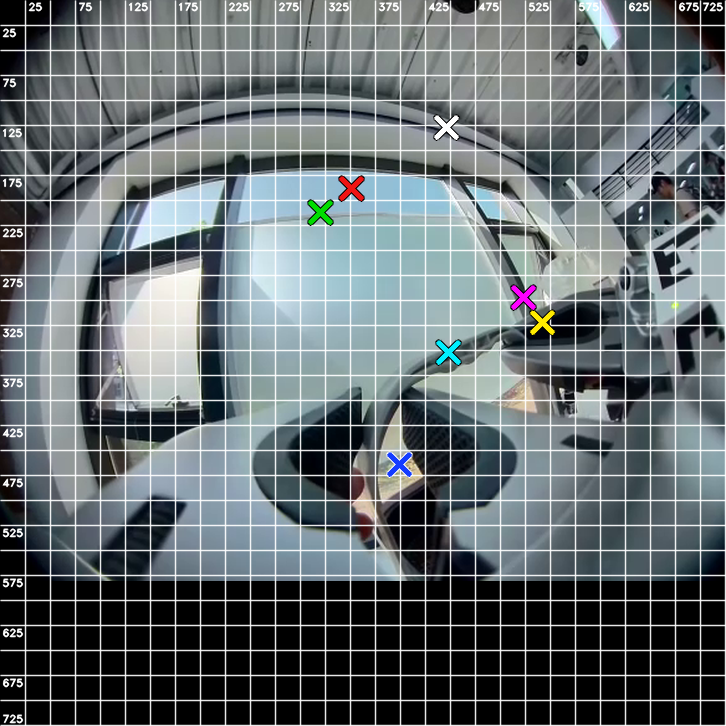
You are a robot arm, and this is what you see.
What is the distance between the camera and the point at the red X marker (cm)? 118.0 centimeters.
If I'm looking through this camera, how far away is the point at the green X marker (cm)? 104.7 centimeters.
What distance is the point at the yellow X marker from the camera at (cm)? 12.9 centimeters.
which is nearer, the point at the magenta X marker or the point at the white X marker The point at the magenta X marker.
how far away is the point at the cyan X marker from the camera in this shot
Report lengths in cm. 9.6 centimeters.
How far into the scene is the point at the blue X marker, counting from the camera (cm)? 60.5 centimeters.
